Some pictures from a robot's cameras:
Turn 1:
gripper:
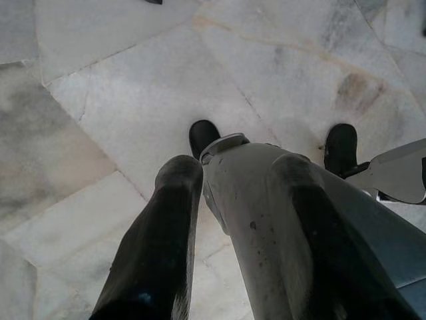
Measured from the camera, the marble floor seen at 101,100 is 56.1 centimeters away.
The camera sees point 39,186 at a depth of 58.8 centimeters.
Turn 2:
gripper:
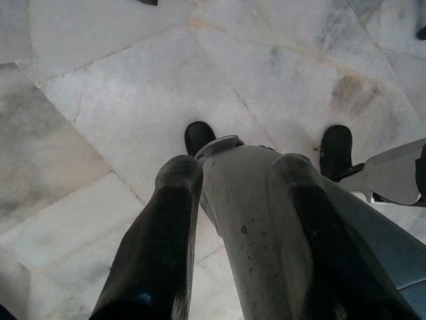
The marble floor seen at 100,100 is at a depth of 55.8 centimeters.
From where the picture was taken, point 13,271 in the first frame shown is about 62.6 centimeters away.
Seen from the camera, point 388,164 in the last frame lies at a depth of 39.3 centimeters.
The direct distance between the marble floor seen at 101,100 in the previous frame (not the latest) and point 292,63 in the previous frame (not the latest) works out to 41.4 centimeters.
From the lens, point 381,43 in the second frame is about 59.2 centimeters away.
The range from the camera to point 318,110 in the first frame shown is 60.6 centimeters.
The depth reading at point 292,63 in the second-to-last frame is 58.4 centimeters.
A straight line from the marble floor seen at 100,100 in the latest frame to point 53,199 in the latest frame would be 24.0 centimeters long.
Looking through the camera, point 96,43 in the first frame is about 54.0 centimeters away.
